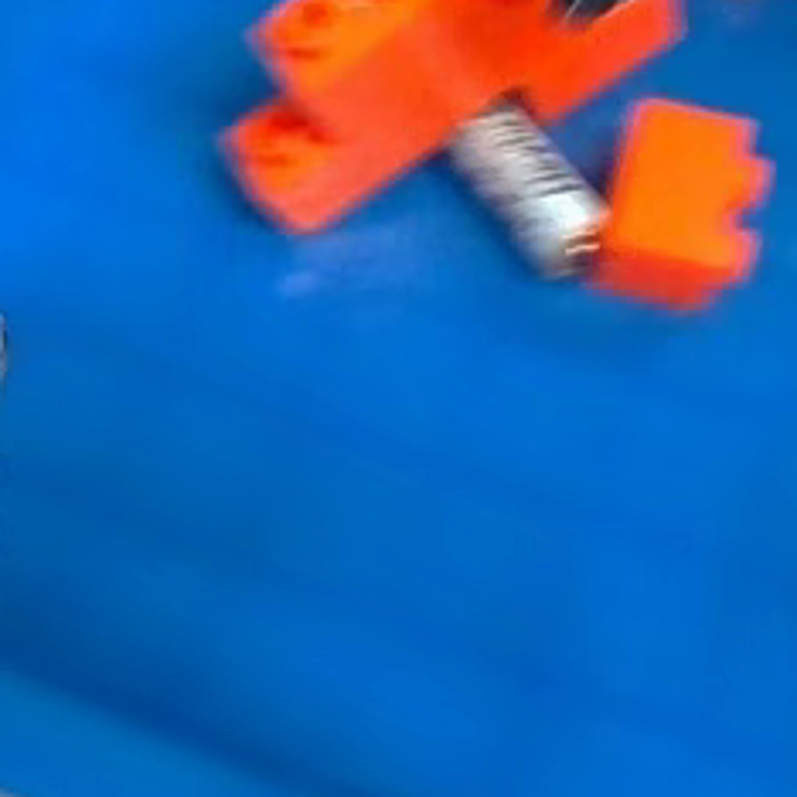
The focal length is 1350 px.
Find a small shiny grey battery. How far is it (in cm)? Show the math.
Position in the image: (526, 189)
Opposite edges: (472, 121), (591, 262)
Size in the image = √((591 − 472)² + (262 − 121)²) = 185 px
Actual size ≈ 3.0 cm
Distance from the camera = focal length × actual size ÷ size in the image = 1350 × 3.0 ÷ 185 = 21.9 cm
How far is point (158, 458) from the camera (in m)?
0.208
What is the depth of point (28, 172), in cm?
23.3
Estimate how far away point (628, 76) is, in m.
0.240
